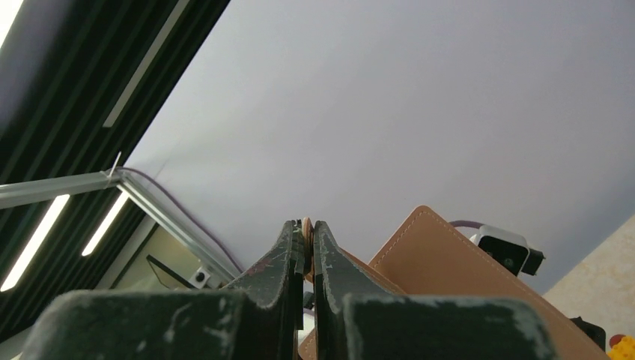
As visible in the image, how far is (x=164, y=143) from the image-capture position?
0.814 m

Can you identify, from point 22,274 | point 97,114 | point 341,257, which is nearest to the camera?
point 341,257

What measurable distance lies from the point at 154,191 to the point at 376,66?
24.91 inches

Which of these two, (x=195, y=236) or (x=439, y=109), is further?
(x=195, y=236)

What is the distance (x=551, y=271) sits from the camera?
69.4cm

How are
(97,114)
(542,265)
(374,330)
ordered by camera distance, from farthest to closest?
1. (97,114)
2. (542,265)
3. (374,330)

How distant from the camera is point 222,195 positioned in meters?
0.808

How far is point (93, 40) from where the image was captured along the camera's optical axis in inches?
69.72

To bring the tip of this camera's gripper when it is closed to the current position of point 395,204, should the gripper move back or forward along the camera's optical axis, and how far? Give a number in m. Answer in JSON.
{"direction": "forward", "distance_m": 0.586}

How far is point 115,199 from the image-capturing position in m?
3.031

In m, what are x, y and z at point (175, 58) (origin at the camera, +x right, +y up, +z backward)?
(-1.071, 0.928, -2.423)

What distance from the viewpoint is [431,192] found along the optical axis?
71.6cm

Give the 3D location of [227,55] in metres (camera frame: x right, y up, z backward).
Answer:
(-0.210, 0.294, -0.747)

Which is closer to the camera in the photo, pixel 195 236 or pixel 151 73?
pixel 195 236

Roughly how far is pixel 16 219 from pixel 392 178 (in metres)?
2.858

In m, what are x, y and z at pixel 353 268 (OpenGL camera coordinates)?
(0.010, -0.024, -0.089)

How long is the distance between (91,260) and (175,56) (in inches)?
94.27

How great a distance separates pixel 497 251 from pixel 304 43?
59.0cm

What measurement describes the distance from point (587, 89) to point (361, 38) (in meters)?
0.460

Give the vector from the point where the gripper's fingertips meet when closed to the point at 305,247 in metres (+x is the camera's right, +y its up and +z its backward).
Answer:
(0.000, -0.002, 0.038)

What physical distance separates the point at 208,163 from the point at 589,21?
854mm

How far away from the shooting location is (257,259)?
81.9 centimetres

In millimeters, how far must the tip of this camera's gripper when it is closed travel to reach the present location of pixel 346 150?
597

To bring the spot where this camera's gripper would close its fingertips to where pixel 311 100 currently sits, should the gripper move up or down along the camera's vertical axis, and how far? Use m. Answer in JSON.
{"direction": "up", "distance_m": 0.205}

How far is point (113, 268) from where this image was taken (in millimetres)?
3738

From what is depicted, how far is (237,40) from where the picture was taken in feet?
2.419

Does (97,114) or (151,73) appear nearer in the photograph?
(97,114)
